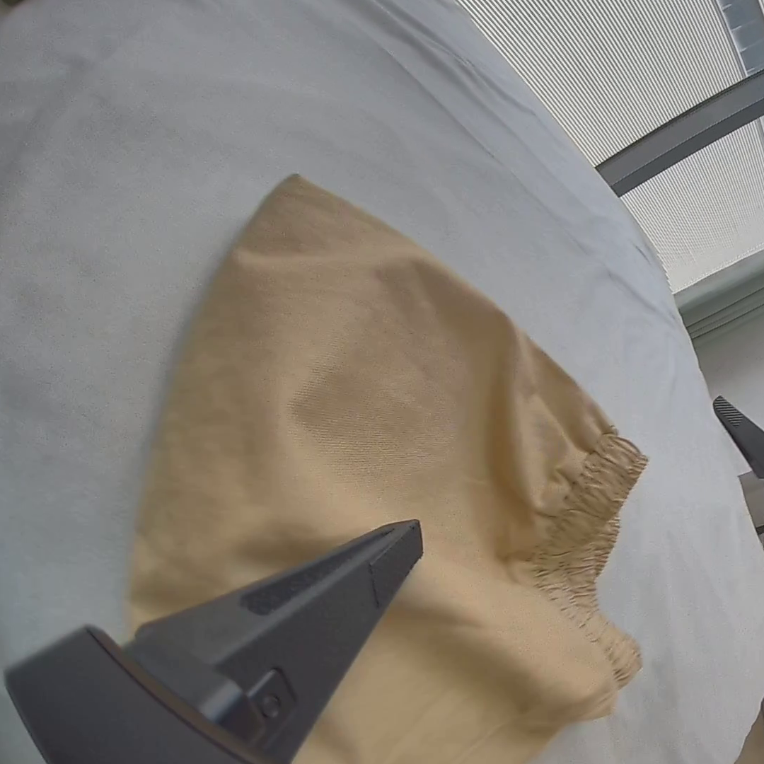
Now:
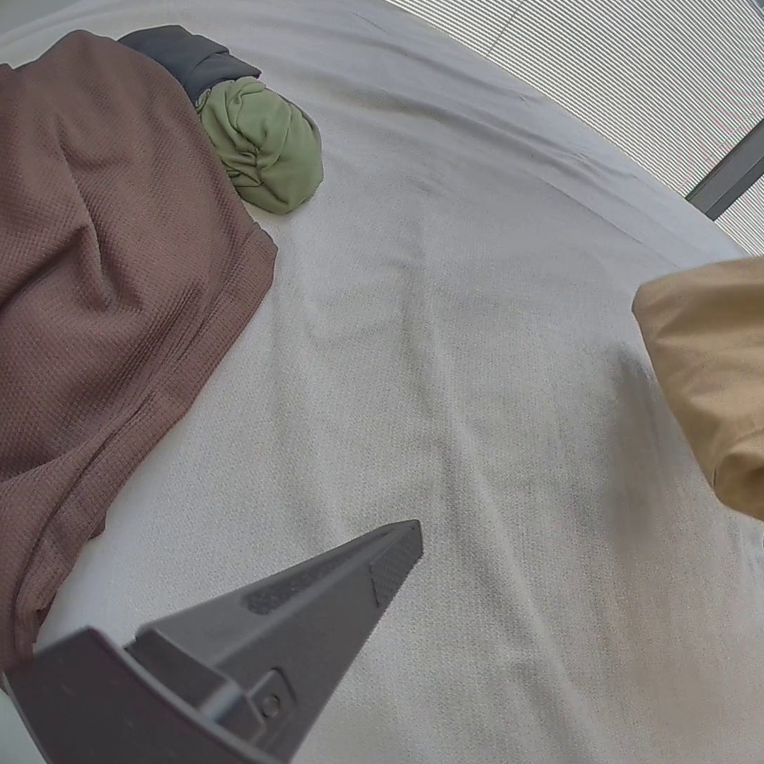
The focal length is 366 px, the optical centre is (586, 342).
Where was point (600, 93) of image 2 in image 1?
[524, 29]
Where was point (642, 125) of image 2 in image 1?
[561, 77]
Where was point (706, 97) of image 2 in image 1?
[637, 67]
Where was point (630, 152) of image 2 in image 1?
[541, 103]
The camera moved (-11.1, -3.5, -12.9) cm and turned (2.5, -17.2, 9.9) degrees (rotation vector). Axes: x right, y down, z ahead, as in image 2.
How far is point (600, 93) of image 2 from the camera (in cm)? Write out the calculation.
Match in image 1: (524, 29)
Lens distortion: too large to triangulate
Estimated depth: about 108.2 cm
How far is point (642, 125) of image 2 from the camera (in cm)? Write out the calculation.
Match in image 1: (561, 77)
Lens distortion: too large to triangulate
Estimated depth: about 119.1 cm
